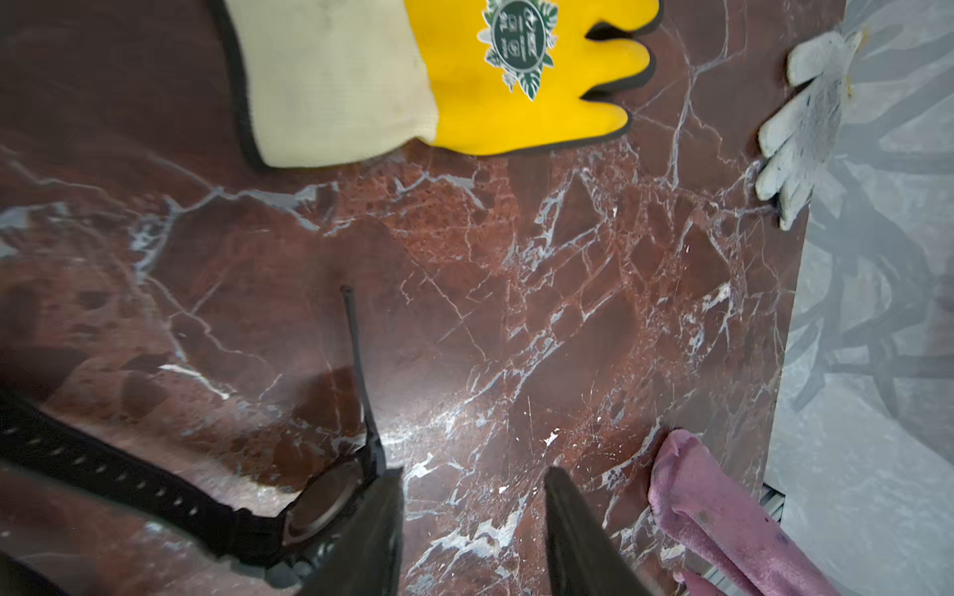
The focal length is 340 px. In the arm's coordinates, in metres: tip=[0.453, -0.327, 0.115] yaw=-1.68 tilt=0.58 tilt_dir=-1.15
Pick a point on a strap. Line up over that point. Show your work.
Strap: pixel (226, 526)
Spot straight below the gripper: (383, 364)
Gap right in the picture ≈ -0.072 m
Gap up in the picture ≈ -0.045 m
Picture right, in the arm's axes = (cos(yaw), sin(yaw)) = (cos(-1.68), sin(-1.68)) = (-0.109, -0.994)
Picture up, in the arm's axes = (-sin(yaw), cos(yaw)) = (0.994, -0.109)
Move = gap right × picture right + gap up × picture up = -0.072 × (-0.109, -0.994) + (-0.045) × (0.994, -0.109) = (-0.037, 0.076) m
Goal = tip + move = (0.453, -0.327) + (-0.037, 0.076) = (0.416, -0.251) m
Distance to move = √((-0.037)² + 0.076²) = 0.085 m
Already lined up (within 0.02 m)? 0.085 ≥ 0.02, so no
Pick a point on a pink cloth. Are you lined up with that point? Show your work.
Pink cloth: pixel (707, 512)
Spot straight below the gripper: (383, 364)
Gap right in the picture ≈ 0.247 m
Gap up in the picture ≈ -0.153 m
Picture right, in the arm's axes = (cos(yaw), sin(yaw)) = (cos(-1.68), sin(-1.68)) = (-0.109, -0.994)
Picture up, in the arm's axes = (-sin(yaw), cos(yaw)) = (0.994, -0.109)
Move = gap right × picture right + gap up × picture up = 0.247 × (-0.109, -0.994) + (-0.153) × (0.994, -0.109) = (-0.179, -0.229) m
Goal = tip + move = (0.453, -0.327) + (-0.179, -0.229) = (0.274, -0.556) m
Distance to move = √((-0.179)² + (-0.229)²) = 0.291 m
Lined up (within 0.02 m)? 0.291 ≥ 0.02, so no
